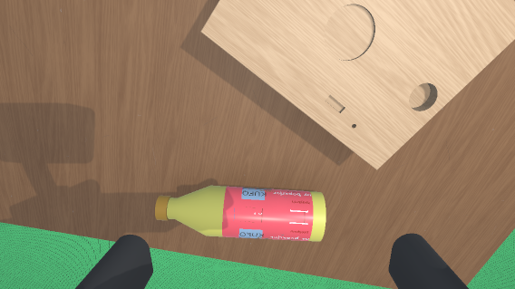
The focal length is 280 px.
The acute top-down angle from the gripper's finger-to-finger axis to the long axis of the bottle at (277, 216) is 5 degrees.
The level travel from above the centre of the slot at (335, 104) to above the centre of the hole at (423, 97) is 8.1 centimetres.
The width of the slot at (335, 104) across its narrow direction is 0.7 centimetres.
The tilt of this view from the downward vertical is 23 degrees.
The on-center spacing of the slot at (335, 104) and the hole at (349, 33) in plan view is 5.9 centimetres.
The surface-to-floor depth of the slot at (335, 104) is 0.4 centimetres.
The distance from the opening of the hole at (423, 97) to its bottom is 1.3 centimetres.
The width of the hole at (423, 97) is 2.6 centimetres.
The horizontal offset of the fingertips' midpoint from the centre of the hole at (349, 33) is 10.7 centimetres.
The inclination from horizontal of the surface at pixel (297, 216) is 35 degrees.
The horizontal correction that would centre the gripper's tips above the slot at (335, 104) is 6.9 centimetres.
